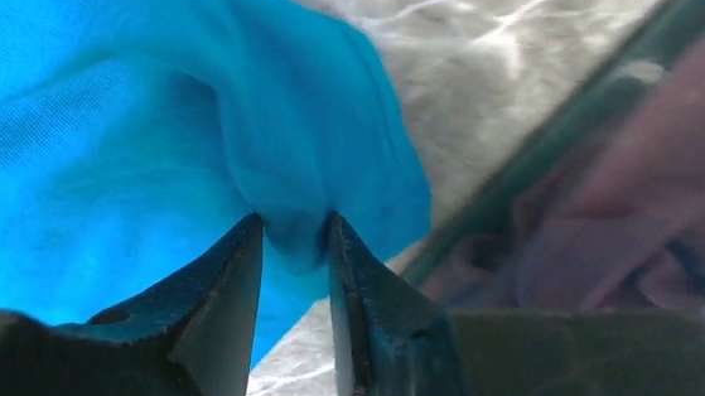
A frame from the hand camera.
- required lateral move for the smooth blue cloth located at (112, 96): left
